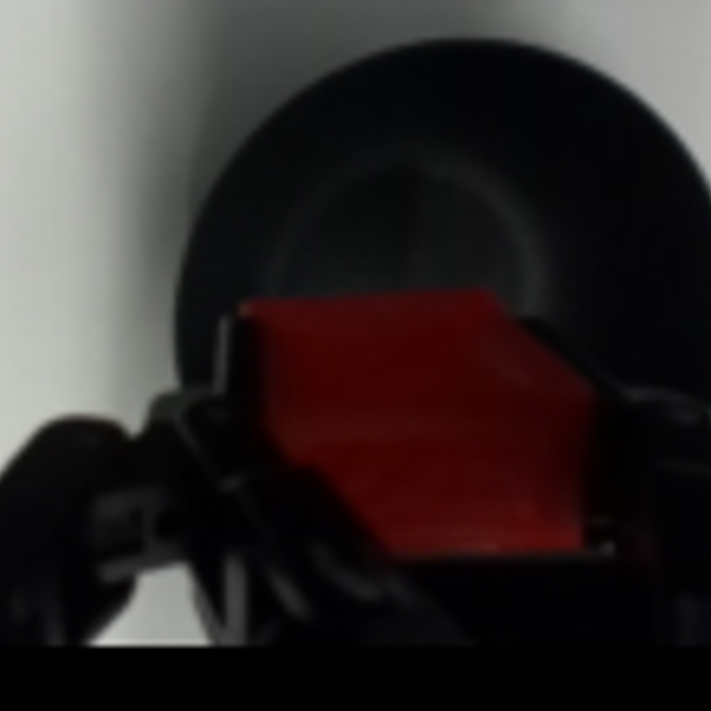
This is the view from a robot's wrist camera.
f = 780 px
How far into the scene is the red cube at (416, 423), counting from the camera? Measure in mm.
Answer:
123 millimetres
